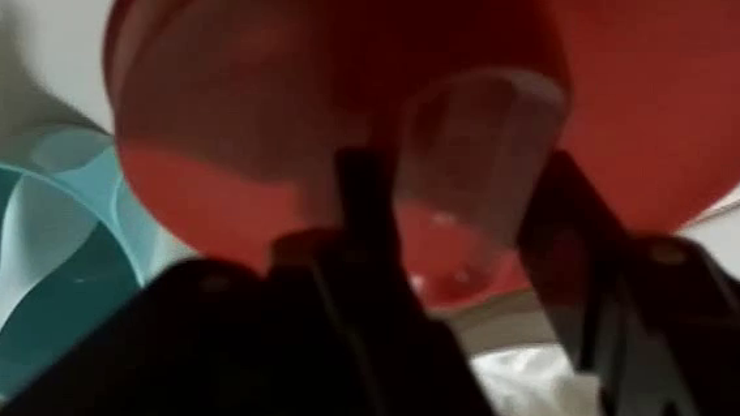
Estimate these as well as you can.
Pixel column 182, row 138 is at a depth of 16 centimetres.
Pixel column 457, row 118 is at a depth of 14 centimetres.
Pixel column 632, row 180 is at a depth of 18 centimetres.
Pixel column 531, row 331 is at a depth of 34 centimetres.
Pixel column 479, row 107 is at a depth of 14 centimetres.
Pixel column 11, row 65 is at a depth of 35 centimetres.
